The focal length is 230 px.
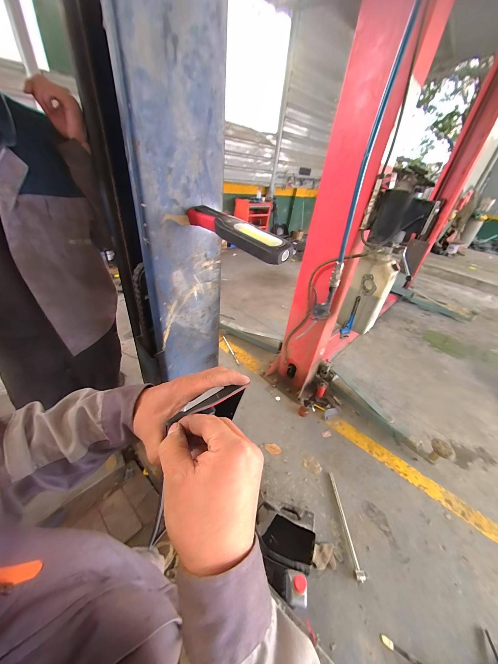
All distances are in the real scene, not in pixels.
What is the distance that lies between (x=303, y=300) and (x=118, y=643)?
1549 mm

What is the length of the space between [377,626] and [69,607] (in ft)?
4.268

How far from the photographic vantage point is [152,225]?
0.517m

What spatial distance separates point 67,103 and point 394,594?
193.6cm

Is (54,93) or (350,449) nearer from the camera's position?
(54,93)

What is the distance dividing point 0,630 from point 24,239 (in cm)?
73.8

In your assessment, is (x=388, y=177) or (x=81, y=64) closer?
(x=81, y=64)

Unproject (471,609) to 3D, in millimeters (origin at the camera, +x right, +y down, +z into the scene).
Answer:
(911, 1139, 961)

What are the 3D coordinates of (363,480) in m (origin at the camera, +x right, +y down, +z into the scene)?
(0.662, 0.862, 1.357)

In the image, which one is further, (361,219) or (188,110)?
(361,219)

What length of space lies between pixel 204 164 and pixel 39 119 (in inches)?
16.06

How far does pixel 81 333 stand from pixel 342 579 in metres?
1.442

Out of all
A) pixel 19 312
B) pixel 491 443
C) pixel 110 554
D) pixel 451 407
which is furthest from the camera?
pixel 451 407

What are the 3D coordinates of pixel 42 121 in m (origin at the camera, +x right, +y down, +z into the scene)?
(-0.484, -0.493, 0.548)

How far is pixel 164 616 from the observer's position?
0.261 m

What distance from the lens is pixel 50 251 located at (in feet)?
2.130

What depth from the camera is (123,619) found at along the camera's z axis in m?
0.223

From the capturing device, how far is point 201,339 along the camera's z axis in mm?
791

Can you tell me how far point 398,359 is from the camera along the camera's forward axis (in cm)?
232.6

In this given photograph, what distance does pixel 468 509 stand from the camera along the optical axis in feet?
4.187

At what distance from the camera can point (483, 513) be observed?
4.195 feet

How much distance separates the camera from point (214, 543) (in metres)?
0.164

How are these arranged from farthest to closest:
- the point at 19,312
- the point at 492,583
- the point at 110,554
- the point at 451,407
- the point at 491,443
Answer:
the point at 451,407
the point at 491,443
the point at 492,583
the point at 19,312
the point at 110,554
